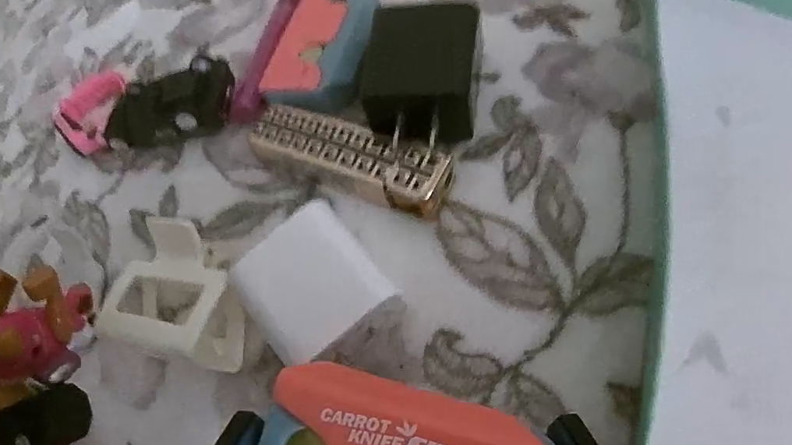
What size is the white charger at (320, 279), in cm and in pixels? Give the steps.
True span ≈ 4.0 cm
Edges: (259, 326), (363, 248)
Apparent span = √((363 - 259)² + (326 - 248)²) = 130 px
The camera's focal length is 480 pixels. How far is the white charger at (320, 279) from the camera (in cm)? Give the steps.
Distance from the camera = focal length × true span / apparent span = 480 × 4.0 / 130 = 14.8 cm
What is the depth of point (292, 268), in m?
0.144
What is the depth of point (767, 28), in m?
0.152
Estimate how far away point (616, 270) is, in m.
0.151
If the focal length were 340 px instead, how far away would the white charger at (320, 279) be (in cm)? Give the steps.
Distance from the camera = focal length × true span / apparent span = 340 × 4.0 / 130 = 10.5 cm
